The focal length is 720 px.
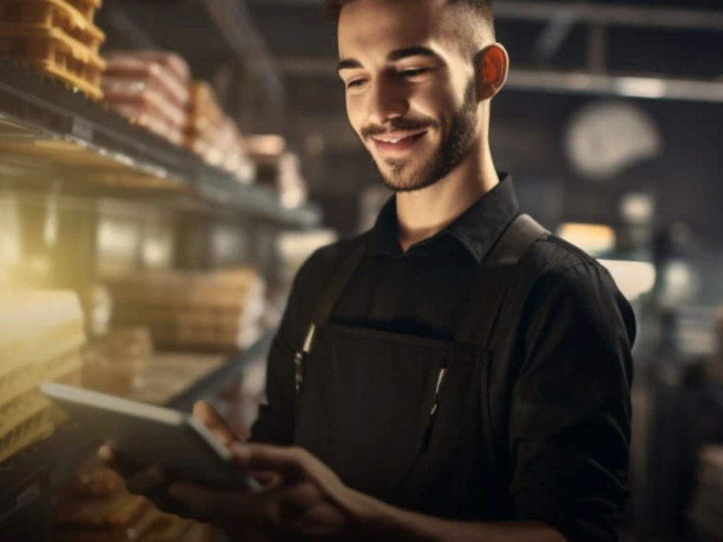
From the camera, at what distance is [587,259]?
1.28 m

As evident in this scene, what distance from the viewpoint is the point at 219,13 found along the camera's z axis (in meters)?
3.92

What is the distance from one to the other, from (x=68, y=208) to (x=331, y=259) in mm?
1424

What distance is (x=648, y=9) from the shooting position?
17.1 ft

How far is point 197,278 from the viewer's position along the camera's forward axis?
11.1 ft

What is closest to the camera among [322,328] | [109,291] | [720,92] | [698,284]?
[322,328]

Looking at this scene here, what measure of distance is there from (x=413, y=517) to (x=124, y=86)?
1.66m

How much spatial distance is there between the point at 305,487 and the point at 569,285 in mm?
558

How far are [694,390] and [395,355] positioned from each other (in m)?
3.89

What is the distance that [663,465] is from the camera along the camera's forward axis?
4.87 m

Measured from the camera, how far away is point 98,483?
191 cm

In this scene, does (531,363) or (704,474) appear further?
(704,474)

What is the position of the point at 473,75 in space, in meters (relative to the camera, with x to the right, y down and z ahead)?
(0.20, -0.35, 1.30)

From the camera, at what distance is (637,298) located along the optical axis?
5824 mm

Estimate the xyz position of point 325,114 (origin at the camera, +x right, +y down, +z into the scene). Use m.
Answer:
(-0.38, -1.68, 7.76)

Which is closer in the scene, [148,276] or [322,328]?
[322,328]

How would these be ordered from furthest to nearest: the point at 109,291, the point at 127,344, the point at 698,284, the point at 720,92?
the point at 698,284 > the point at 720,92 > the point at 109,291 > the point at 127,344

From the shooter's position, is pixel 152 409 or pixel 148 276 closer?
pixel 152 409

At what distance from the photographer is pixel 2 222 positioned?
2338 millimetres

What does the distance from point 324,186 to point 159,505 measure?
668 cm

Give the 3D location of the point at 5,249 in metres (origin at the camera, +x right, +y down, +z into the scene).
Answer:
(-1.16, -0.07, 2.36)

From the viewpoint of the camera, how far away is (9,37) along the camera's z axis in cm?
133

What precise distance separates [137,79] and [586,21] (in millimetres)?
4892
